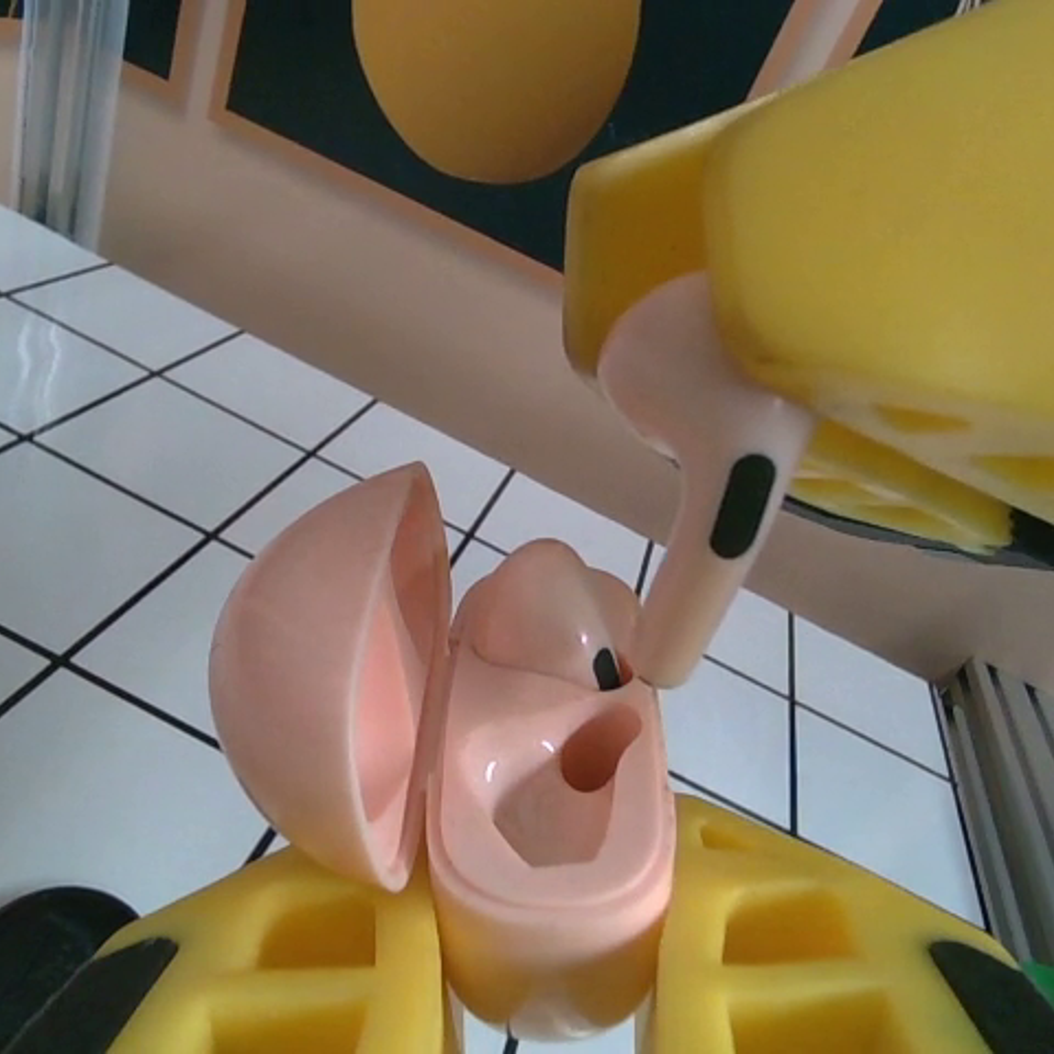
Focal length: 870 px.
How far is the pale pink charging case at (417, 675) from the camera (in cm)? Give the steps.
Real span ≈ 4.5 cm
Edge pixels: (274, 542), (665, 906)
Span in pixels = √((665 - 274)² + (906 - 542)²) = 534 px
Distance = focal length · real span / span in pixels = 870 · 4.5 / 534 = 7.3 cm
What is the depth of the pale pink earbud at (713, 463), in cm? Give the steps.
Real span ≈ 2.3 cm
Edge pixels: (691, 275), (730, 599)
Span in pixels = √((730 - 691)² + (599 - 275)²) = 326 px
Distance = focal length · real span / span in pixels = 870 · 2.3 / 326 = 6.1 cm
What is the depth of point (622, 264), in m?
0.062
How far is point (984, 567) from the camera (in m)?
0.584
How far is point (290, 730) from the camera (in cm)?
6.3
